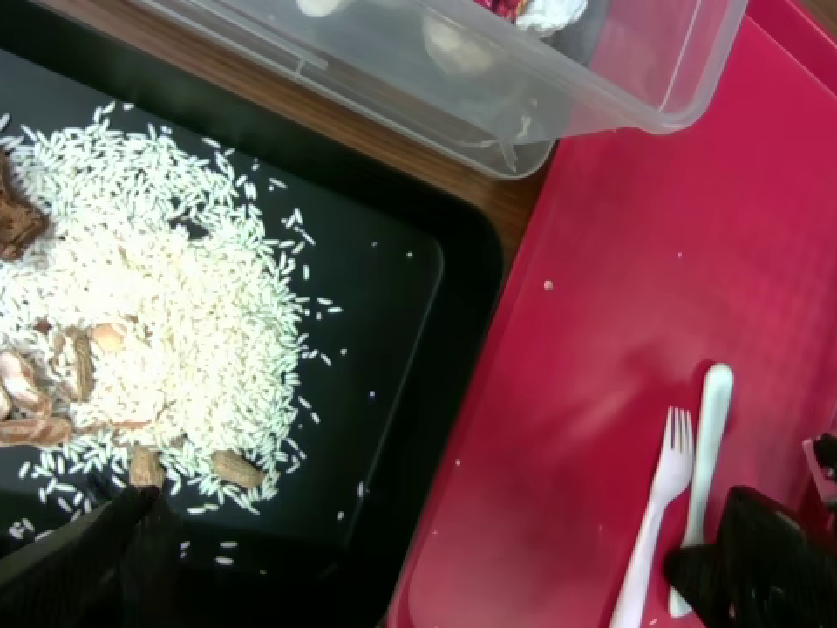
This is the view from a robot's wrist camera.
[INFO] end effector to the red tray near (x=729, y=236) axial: 24.9 centimeters
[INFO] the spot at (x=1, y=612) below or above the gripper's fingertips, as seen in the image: below
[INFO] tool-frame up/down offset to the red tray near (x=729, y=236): down by 3.2 centimeters
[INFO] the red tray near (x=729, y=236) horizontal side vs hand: right
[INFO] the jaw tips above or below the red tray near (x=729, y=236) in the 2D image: below
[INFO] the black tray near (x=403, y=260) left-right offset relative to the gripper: left by 2.0 centimeters
